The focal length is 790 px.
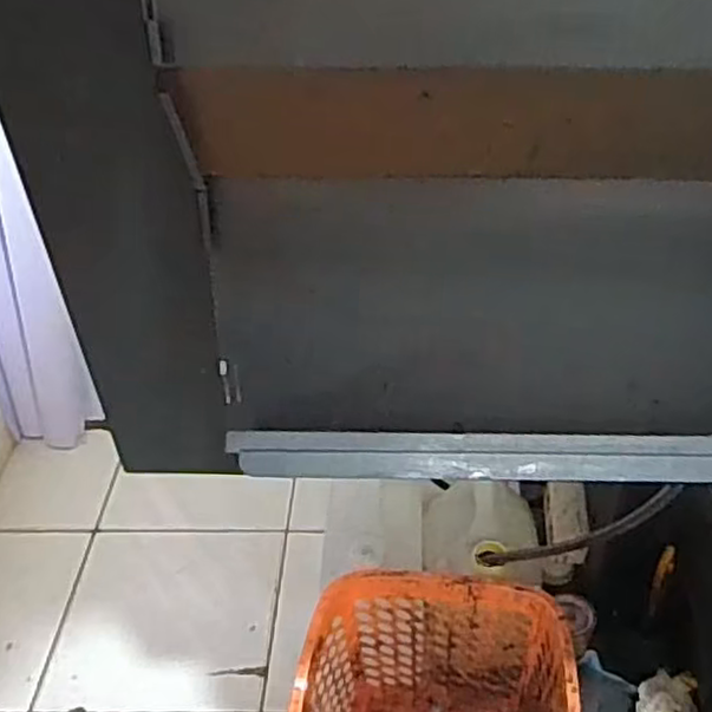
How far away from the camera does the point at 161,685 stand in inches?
42.20

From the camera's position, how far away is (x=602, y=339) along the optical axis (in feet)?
1.556

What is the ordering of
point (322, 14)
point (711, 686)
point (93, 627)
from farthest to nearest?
1. point (93, 627)
2. point (711, 686)
3. point (322, 14)

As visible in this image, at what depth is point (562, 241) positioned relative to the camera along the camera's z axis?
0.479 meters

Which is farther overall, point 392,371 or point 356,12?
point 392,371

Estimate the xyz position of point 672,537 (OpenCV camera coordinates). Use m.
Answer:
(0.329, 0.189, 0.789)

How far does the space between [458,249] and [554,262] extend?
5.9 cm

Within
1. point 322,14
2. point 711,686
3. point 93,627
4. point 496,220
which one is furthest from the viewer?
point 93,627

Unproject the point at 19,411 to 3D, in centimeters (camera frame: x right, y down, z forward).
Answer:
(-61.4, 10.5, 148.8)

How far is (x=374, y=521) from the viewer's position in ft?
2.973

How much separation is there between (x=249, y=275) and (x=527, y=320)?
0.171 meters

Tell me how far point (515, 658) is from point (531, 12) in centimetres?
72.6

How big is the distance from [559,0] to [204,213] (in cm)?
19.3

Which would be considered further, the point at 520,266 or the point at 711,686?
the point at 711,686

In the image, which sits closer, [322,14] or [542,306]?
[322,14]

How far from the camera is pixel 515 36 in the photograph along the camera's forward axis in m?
0.370

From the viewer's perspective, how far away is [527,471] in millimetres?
428

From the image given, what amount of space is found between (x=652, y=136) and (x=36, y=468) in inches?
52.74

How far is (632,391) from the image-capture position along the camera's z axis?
0.465 m

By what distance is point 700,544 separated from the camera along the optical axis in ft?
2.355

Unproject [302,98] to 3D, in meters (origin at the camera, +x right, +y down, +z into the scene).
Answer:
(-0.024, -0.119, 0.385)

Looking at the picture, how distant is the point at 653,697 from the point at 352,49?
71.7 cm

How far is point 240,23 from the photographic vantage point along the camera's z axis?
0.364m
